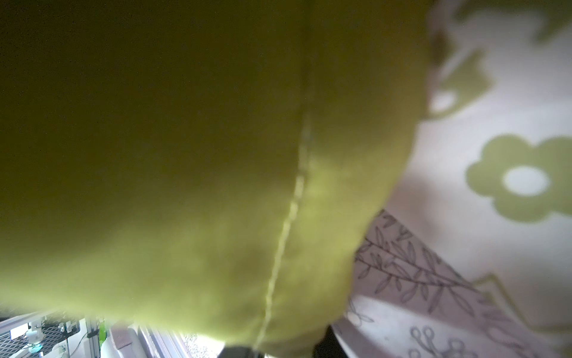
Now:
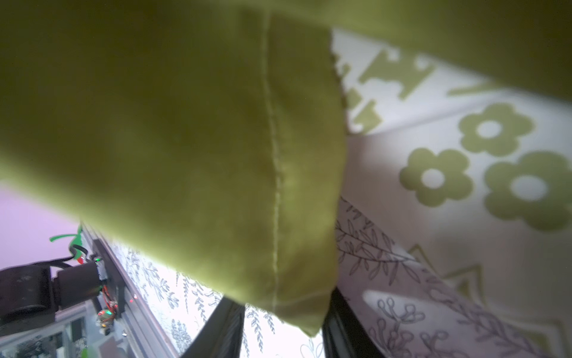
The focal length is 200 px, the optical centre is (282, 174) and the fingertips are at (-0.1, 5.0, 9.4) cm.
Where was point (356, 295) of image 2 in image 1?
[383, 317]
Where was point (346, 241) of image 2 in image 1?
[372, 253]
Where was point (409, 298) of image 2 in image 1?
[456, 332]
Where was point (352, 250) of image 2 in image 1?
[380, 265]
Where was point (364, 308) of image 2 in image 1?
[392, 333]
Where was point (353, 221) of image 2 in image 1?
[383, 230]
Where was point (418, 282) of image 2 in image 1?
[471, 314]
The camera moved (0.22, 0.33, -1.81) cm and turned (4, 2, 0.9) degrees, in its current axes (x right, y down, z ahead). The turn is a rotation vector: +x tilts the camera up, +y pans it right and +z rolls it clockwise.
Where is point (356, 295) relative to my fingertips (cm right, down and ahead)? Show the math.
Match in image 1: (383, 317)
Lens distortion: small
With the camera's turn undone = (383, 317) rotated by (-4, -2, -0.9) degrees = (382, 335)
Disparity in y = 335 - 295 = 40 px
Pixels from centre = 335 - 174 = 161 px
Depth = (focal length * move down - pixels from centre * move ahead) / disparity = (200 * 0.33 - 161 * (-1.81)) / 40 = (66 - (-291.41)) / 40 = 357.41 / 40 = 8.9 cm
Right of the camera ~ 3.3 cm
Down from the camera ~ 5.0 cm
Offset = (right, down, depth) - fingertips = (3.3, 5.0, 8.9) - (-0.1, 5.0, 9.4) = (3.4, 0.0, -0.5) cm
Between the fingers? maybe
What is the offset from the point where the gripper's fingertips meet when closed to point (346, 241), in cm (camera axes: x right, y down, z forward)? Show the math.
Match in image 1: (372, 253)
Lens distortion: small
With the camera's turn undone = (372, 253) rotated by (-4, -2, -0.9) degrees = (368, 267)
Disparity in y = 267 - 241 = 26 px
Pixels from centre = 267 - 174 = 93 px
Depth = (focal length * move down - pixels from centre * move ahead) / disparity = (200 * 0.33 - 93 * (-1.81)) / 26 = (66 - (-168.33)) / 26 = 234.33 / 26 = 9.0 cm
Right of the camera ~ 2.9 cm
Down from the camera ~ 2.8 cm
Offset = (right, down, depth) - fingertips = (2.9, 2.8, 9.0) - (-0.1, 5.0, 9.4) = (3.0, -2.2, -0.4) cm
Between the fingers? no
